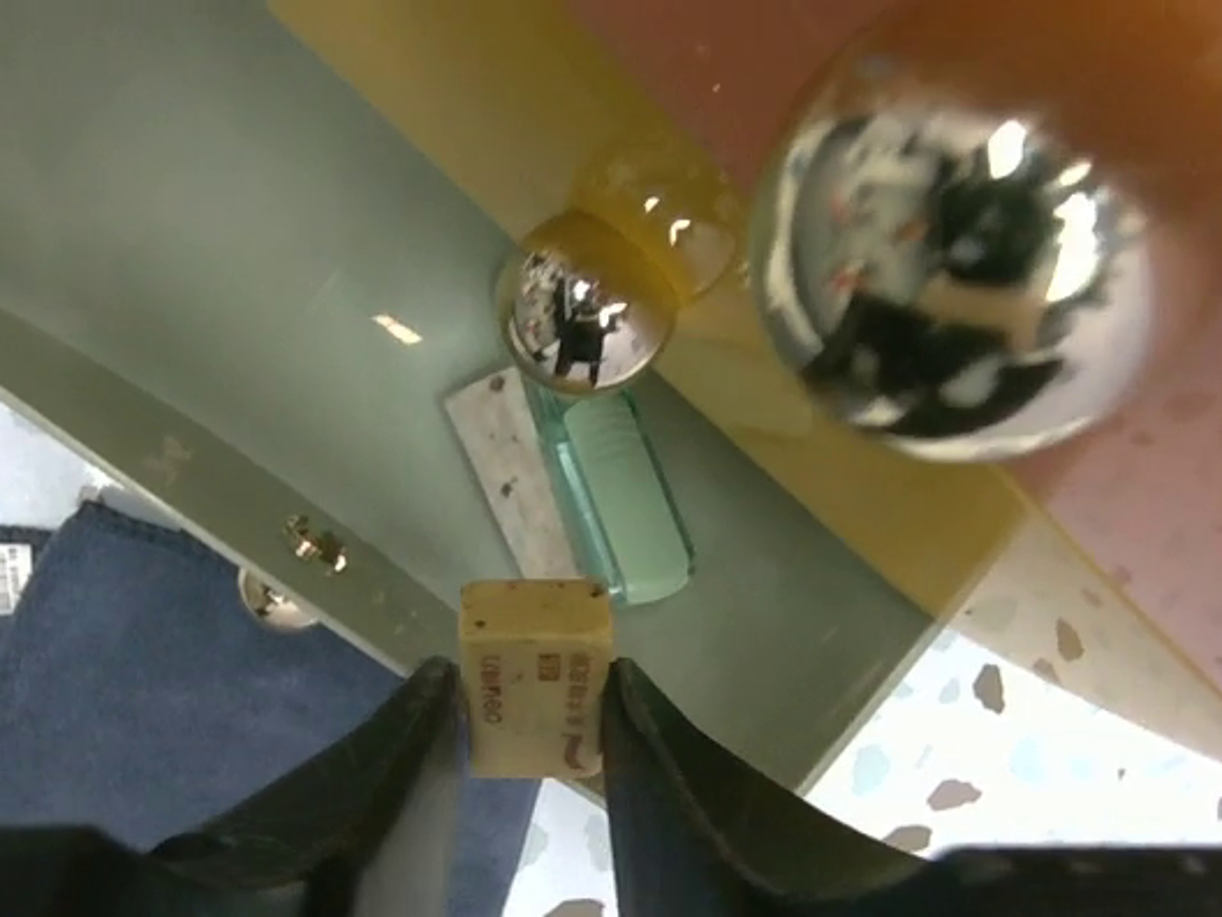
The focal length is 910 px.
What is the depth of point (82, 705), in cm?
24.2
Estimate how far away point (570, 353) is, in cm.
11.3
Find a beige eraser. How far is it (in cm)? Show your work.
Position in the image: (538, 672)
Edge pixels: (461, 680), (605, 680)
Apparent size = 605 - 461 = 144 px
Real size ≈ 2.1 cm
Depth = focal length × real size / apparent size = 910 × 2.1 / 144 = 13.3 cm
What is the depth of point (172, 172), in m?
0.21
